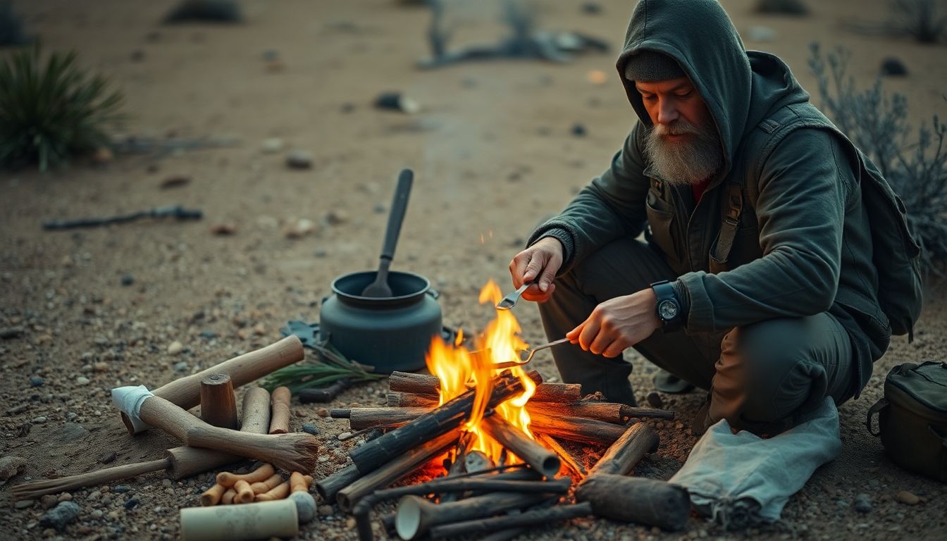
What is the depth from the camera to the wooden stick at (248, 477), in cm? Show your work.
Opposite edges: (215, 482), (274, 470)
True size across the view: about 21.8 cm
Apparent size = sqrt((274 - 215)^2 + (482 - 470)^2) = 60 px
Focal length: about 830 px
Depth = focal length * true size / apparent size = 830 * 21.8 / 60 = 301.6 cm
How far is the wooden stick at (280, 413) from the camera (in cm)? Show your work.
Opposite edges: (282, 386), (279, 433)
True size across the view: about 20.3 cm
Apparent size = sqrt((282 - 279)^2 + (433 - 386)^2) = 47 px
Depth = focal length * true size / apparent size = 830 * 20.3 / 47 = 358.5 cm
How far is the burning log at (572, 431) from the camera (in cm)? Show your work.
Opposite edges: (530, 423), (620, 435)
True size across the view: about 35.8 cm
Apparent size = sqrt((620 - 530)^2 + (435 - 423)^2) = 91 px
Depth = focal length * true size / apparent size = 830 * 35.8 / 91 = 326.5 cm
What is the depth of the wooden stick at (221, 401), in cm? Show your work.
Opposite edges: (217, 373), (220, 427)
True size across the view: about 21.6 cm
Apparent size = sqrt((220 - 217)^2 + (427 - 373)^2) = 54 px
Depth = focal length * true size / apparent size = 830 * 21.6 / 54 = 332.0 cm
